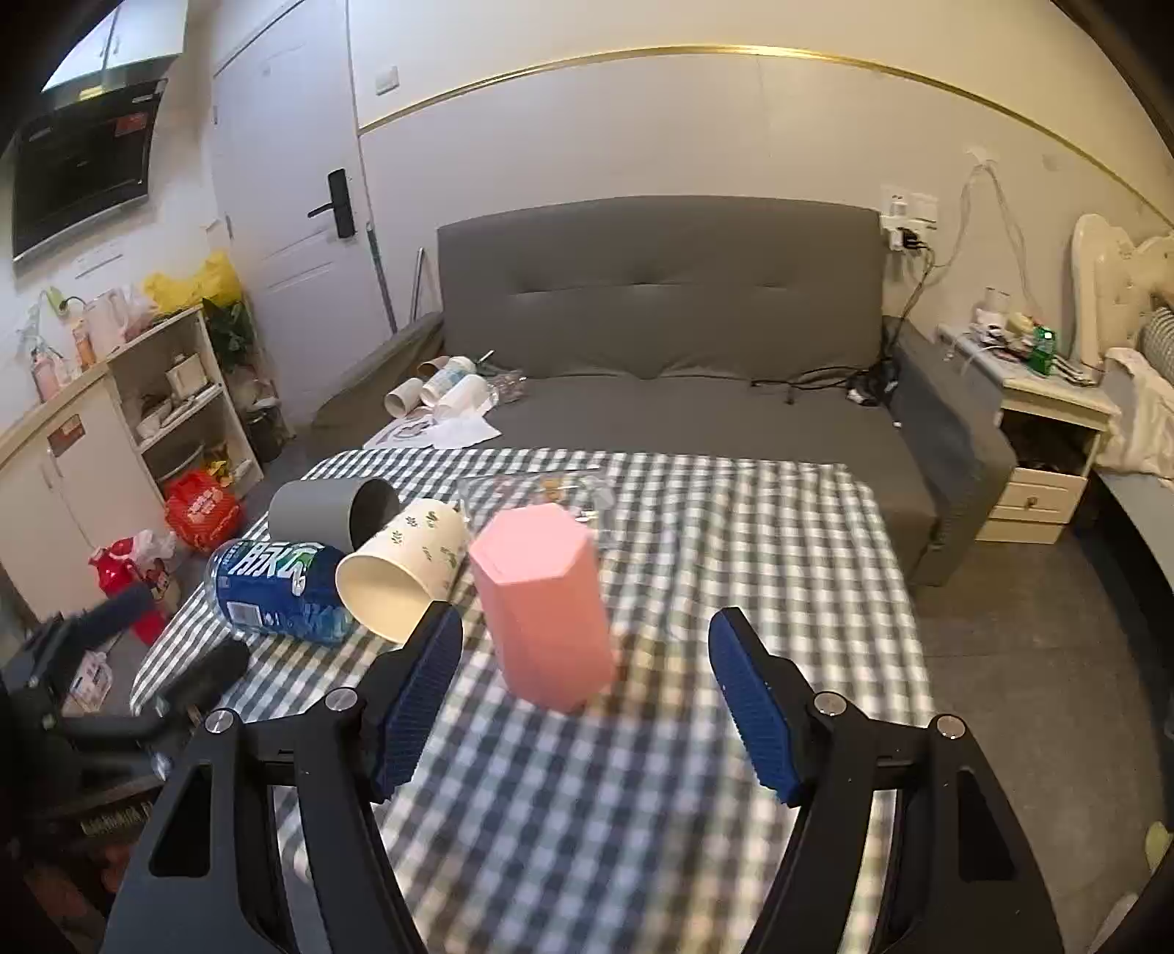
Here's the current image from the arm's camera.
Check which of the blue bottle and the grey cup at x=344, y=511 is farther from the camera.
(a) the blue bottle (b) the grey cup
=> (b)
the pink hexagonal cup at x=536, y=571 how wide
(a) 1.4 cm (b) 2.7 cm (c) 5.3 cm
=> (c)
What's the depth to the white paper cup at x=405, y=568?
(a) 23.5 cm (b) 16.7 cm (c) 11.9 cm
=> (a)
